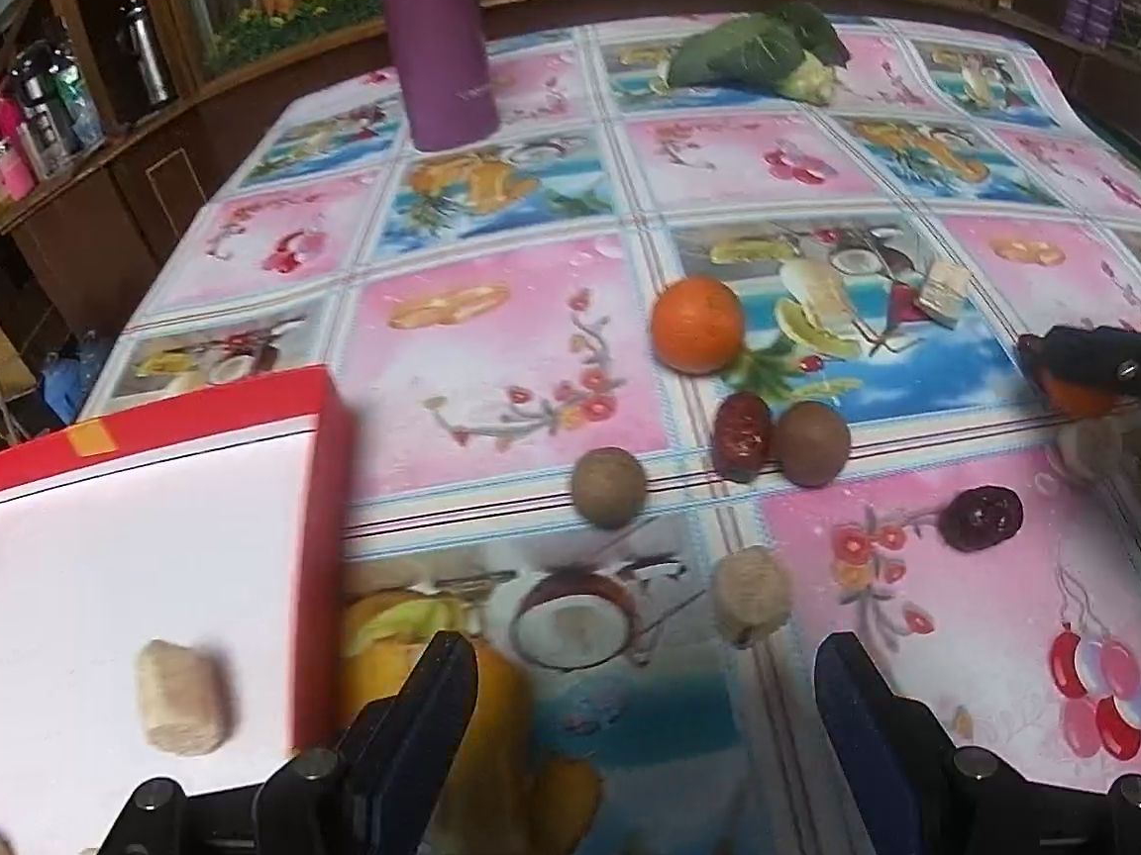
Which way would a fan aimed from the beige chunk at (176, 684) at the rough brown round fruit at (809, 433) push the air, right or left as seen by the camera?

right

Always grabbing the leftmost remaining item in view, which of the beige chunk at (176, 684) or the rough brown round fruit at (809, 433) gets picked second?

the rough brown round fruit

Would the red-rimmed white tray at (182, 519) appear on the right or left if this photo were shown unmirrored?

left

